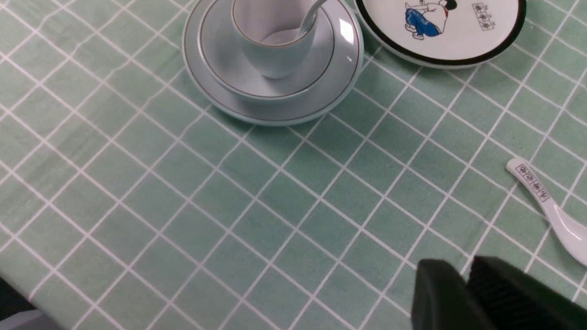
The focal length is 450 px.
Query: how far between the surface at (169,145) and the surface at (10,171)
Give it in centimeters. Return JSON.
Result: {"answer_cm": 14.3}
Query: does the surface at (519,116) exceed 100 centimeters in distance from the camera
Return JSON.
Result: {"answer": false}
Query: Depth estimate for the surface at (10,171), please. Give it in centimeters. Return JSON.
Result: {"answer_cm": 41.3}
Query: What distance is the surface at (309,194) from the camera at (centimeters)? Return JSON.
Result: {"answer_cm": 42.3}
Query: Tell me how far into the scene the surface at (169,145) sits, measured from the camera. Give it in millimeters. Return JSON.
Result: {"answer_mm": 431}
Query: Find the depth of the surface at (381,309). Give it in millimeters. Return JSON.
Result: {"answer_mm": 390}
